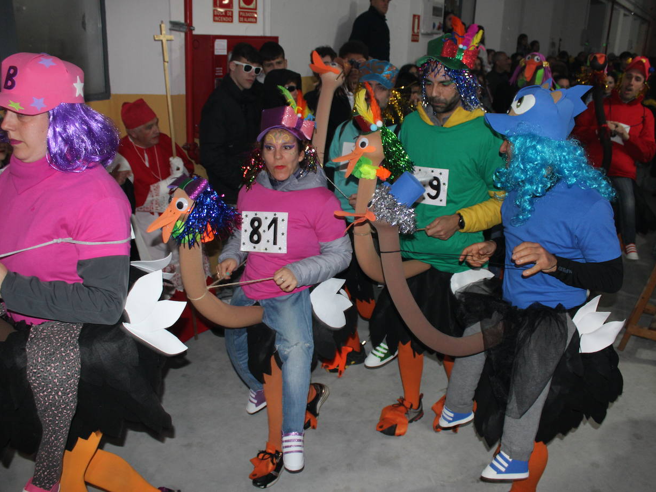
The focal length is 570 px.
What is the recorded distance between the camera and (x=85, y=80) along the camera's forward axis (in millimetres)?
4322

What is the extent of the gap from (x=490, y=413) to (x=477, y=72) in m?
4.82

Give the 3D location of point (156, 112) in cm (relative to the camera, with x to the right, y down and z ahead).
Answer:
(-143, -111, 473)

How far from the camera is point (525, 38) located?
473 inches

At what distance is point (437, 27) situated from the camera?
917 cm

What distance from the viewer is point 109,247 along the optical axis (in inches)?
70.0

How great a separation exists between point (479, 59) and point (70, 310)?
610 centimetres

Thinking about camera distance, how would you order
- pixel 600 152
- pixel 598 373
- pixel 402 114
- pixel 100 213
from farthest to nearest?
1. pixel 600 152
2. pixel 402 114
3. pixel 598 373
4. pixel 100 213

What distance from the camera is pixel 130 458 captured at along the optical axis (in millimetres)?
2727

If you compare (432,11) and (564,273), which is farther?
(432,11)

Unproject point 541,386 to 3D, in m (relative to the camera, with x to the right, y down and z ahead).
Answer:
(0.78, 0.51, 2.07)

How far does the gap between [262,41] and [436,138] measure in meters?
3.17

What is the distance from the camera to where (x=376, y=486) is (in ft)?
8.43

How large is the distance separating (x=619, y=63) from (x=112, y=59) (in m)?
8.34

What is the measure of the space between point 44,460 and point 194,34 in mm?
3881

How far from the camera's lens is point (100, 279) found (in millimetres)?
1772

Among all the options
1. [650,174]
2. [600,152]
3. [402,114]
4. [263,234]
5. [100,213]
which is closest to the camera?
[100,213]

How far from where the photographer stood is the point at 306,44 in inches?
246

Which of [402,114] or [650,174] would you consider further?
[650,174]

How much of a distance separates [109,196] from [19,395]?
29.2 inches

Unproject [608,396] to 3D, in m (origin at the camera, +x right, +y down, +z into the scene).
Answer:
(1.08, 0.58, 2.18)

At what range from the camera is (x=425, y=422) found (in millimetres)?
3019

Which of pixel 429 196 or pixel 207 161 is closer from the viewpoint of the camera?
pixel 429 196
